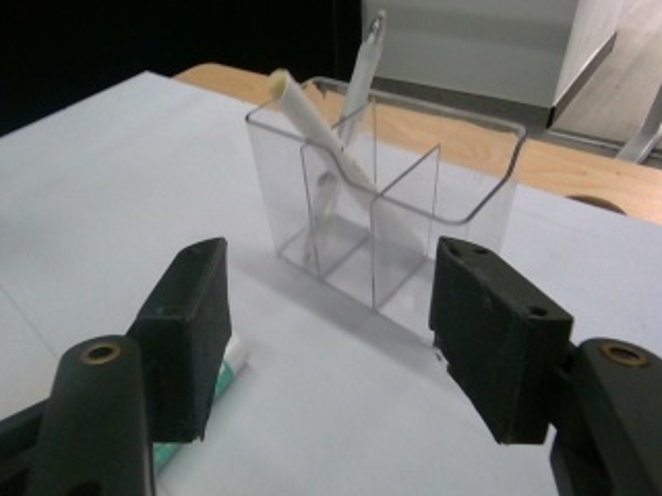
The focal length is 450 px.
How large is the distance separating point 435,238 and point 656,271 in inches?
6.27

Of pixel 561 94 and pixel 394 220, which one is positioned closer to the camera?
pixel 394 220

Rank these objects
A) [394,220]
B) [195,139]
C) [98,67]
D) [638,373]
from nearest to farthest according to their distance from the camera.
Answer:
[638,373] → [394,220] → [195,139] → [98,67]

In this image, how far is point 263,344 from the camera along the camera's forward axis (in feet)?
0.822

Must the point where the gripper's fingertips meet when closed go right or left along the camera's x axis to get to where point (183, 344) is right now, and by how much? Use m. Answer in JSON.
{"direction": "left", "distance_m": 0.022}

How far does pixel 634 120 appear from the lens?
1.593 meters

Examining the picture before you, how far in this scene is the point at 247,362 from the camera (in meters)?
0.242

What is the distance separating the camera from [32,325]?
0.891 feet

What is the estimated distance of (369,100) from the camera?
0.248m

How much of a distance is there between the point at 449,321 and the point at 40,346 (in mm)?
264

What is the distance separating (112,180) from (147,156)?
0.044 m

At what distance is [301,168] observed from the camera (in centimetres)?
22.9

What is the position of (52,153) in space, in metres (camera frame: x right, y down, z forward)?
(-0.287, -0.097, 0.439)

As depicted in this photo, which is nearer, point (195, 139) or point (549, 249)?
point (549, 249)

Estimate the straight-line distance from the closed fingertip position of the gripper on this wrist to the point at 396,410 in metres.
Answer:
0.130

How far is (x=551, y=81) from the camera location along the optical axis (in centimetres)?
151.2

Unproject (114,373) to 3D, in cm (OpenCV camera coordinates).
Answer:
(-3.0, 1.7, 6.0)

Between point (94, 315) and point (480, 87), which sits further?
point (480, 87)

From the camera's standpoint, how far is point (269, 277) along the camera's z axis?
0.289 metres

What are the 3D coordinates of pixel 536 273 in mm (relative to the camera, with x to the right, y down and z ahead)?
(120, 15, 275)

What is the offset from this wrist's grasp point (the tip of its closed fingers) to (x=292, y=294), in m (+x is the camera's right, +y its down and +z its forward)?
(-0.023, 0.022, 0.163)

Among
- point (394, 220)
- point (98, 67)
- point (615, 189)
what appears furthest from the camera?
point (98, 67)

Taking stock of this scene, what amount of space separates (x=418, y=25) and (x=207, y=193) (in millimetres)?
1539

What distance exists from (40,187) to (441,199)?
1.182ft

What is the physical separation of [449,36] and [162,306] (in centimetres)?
175.9

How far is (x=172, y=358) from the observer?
0.234ft

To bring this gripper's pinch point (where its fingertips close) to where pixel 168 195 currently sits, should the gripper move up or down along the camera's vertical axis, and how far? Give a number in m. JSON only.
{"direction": "up", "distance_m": 0.051}
